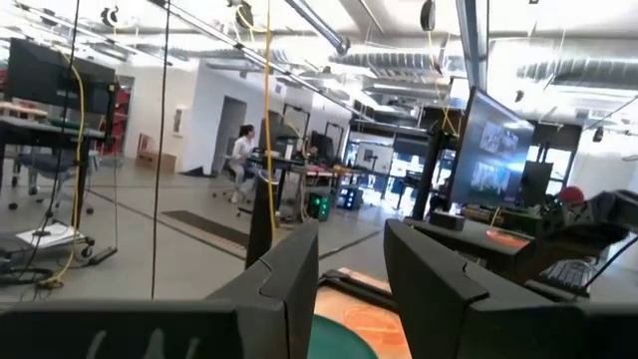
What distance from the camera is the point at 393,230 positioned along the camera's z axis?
0.097 meters

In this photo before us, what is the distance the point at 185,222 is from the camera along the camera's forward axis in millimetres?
4281

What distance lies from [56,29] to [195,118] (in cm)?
250.4

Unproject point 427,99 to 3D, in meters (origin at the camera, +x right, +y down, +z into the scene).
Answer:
(1.864, -1.480, 5.696)

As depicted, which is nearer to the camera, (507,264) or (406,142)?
(507,264)

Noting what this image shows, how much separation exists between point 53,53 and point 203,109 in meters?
4.434

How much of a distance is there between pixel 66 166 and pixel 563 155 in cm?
648.0

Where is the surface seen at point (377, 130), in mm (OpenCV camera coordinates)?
(1035, -983, 6024)

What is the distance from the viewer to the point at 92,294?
7.392ft

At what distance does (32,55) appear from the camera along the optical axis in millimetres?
2191

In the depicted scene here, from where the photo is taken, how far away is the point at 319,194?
577.9 centimetres

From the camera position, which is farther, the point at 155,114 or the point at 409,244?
the point at 155,114

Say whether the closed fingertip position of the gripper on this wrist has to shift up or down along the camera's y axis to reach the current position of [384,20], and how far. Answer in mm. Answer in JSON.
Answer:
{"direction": "up", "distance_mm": 2099}

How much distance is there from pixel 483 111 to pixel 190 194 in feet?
17.708

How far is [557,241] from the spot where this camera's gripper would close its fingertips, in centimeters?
52.5

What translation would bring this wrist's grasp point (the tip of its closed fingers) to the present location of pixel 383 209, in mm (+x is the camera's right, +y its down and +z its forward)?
(1155, 493, 6012)

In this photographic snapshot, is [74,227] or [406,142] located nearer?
[74,227]

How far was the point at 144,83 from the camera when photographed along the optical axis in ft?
20.330

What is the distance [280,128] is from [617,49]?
443.0 cm

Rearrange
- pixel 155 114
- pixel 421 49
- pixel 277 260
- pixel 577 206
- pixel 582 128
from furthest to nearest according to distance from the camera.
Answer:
1. pixel 155 114
2. pixel 582 128
3. pixel 421 49
4. pixel 577 206
5. pixel 277 260

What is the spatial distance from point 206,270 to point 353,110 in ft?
13.247

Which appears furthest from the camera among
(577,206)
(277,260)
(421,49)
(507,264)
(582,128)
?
(582,128)

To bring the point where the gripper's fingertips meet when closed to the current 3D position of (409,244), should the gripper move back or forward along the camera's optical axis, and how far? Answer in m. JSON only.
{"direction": "back", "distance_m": 0.025}

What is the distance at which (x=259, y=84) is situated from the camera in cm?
670.7

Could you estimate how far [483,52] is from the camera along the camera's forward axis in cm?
327.2

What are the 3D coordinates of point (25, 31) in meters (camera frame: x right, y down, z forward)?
(-4.633, -2.368, 5.005)

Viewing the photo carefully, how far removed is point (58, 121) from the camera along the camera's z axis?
2459 millimetres
